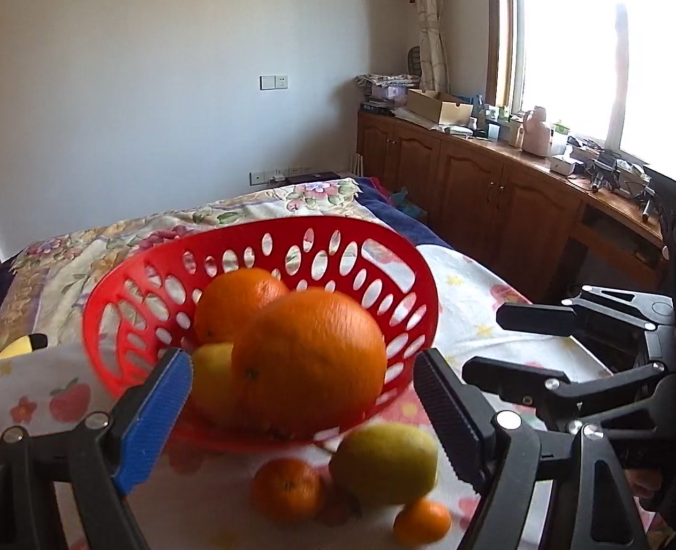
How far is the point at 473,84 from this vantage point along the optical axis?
1.588 m

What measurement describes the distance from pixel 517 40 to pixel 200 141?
1978 mm

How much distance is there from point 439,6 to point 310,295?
7.162ft

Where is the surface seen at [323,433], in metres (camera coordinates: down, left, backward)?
(0.077, 0.006, -0.148)

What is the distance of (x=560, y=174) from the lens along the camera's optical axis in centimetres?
107.0

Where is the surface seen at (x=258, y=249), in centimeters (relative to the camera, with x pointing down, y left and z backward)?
(-2.5, 7.9, -31.8)

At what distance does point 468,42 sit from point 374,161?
1.016 m

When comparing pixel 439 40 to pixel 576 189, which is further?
pixel 439 40

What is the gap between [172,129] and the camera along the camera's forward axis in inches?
60.87

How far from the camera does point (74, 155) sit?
130.0 cm

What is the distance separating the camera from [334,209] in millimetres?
1204

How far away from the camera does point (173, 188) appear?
68.28 inches

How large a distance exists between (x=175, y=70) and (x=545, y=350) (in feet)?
6.344

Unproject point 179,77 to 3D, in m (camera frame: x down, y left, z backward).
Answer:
(-1.077, 0.842, -1.399)

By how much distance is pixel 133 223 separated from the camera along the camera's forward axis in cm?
103.4

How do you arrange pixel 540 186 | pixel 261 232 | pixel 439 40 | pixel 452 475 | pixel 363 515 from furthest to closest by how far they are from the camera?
1. pixel 439 40
2. pixel 540 186
3. pixel 261 232
4. pixel 452 475
5. pixel 363 515

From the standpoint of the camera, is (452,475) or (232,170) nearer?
(452,475)

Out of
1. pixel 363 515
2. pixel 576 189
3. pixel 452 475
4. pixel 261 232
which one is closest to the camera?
pixel 363 515

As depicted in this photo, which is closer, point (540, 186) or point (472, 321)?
point (472, 321)

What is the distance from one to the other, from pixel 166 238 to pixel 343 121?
4.979 ft

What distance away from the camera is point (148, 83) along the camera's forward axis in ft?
4.357

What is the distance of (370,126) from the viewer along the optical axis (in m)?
1.973

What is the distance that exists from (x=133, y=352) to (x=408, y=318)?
203 millimetres
